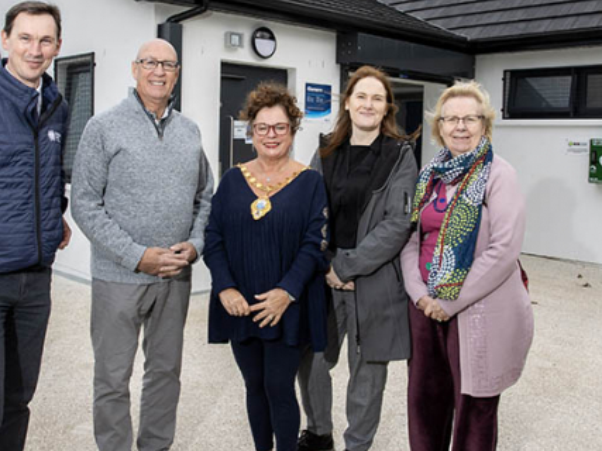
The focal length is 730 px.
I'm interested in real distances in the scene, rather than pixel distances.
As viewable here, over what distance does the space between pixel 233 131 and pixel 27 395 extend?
4754 millimetres

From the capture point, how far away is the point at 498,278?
10.0ft

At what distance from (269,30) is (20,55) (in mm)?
5125

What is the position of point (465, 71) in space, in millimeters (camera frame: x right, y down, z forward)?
(2288, -2148, 10033)

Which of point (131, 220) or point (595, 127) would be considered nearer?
point (131, 220)

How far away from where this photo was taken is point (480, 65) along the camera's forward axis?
10.3m

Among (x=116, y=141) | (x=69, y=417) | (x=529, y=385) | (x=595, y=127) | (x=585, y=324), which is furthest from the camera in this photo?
(x=595, y=127)

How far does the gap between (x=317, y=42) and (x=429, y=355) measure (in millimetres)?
5599

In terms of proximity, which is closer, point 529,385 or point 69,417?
point 69,417

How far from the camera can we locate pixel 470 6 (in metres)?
10.8

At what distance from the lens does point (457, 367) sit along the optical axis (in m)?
3.21

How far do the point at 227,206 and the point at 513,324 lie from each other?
134cm

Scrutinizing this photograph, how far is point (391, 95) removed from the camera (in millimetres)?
3531

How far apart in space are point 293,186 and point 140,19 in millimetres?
4313

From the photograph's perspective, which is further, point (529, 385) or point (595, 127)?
point (595, 127)

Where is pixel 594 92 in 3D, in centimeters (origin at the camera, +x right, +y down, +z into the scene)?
(374, -170, 924)

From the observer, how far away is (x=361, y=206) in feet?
11.2

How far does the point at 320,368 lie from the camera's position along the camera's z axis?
3.69 metres

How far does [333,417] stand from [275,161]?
1879 millimetres

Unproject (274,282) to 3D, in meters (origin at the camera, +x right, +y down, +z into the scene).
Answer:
(-0.12, 0.25, 3.16)

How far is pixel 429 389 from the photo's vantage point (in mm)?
3350

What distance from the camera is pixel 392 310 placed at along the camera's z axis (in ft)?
11.1

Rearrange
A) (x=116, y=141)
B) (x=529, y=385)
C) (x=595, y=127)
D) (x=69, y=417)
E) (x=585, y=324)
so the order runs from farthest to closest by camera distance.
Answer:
1. (x=595, y=127)
2. (x=585, y=324)
3. (x=529, y=385)
4. (x=69, y=417)
5. (x=116, y=141)
